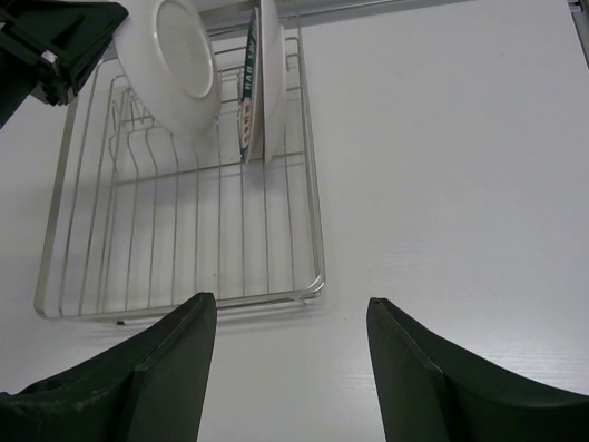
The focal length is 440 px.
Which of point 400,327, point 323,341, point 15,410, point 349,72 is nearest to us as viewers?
point 15,410

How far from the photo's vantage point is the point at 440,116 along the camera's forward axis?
576 millimetres

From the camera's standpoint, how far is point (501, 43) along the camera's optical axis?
607mm

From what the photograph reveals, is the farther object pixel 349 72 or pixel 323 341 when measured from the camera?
pixel 349 72

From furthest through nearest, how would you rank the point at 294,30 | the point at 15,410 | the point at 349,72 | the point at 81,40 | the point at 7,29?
the point at 294,30
the point at 349,72
the point at 81,40
the point at 7,29
the point at 15,410

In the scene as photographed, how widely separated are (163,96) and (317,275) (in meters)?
0.24

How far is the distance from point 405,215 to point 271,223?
0.17 metres

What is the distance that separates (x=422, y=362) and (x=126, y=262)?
546 mm

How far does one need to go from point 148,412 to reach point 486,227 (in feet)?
1.60

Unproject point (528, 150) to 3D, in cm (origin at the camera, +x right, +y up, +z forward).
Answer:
(28.3, 8.5, 53.1)

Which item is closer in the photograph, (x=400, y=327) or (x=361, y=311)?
(x=400, y=327)

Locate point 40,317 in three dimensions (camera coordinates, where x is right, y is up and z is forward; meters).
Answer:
(-0.322, -0.123, 0.546)

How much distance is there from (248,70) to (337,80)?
127 millimetres

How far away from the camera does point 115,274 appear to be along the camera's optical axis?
568 millimetres

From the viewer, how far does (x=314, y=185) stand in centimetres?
56.0

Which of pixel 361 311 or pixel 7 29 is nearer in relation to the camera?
pixel 7 29

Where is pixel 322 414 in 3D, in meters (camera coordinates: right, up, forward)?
(0.029, -0.203, 0.449)

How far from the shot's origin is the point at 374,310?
0.14 metres

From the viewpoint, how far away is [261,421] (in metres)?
0.46

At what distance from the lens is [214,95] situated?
484 mm

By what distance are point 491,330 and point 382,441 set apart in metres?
0.16

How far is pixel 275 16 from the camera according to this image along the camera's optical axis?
1.526 ft

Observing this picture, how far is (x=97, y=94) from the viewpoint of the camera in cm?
72.4
